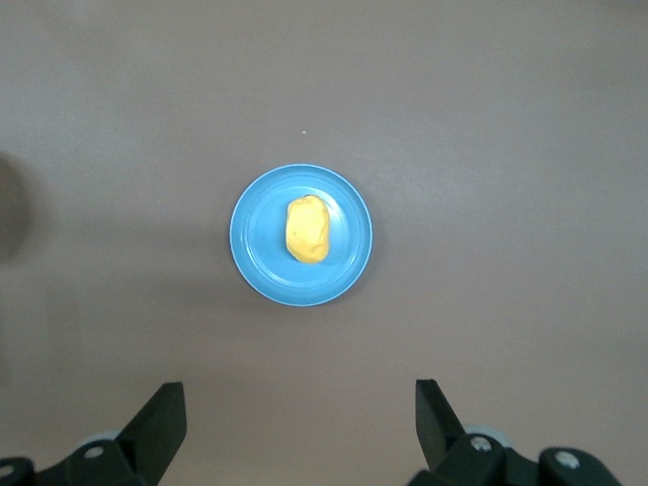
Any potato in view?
yes
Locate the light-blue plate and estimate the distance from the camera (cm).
(258, 273), 55.6 centimeters
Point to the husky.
The camera can't see the husky from here.
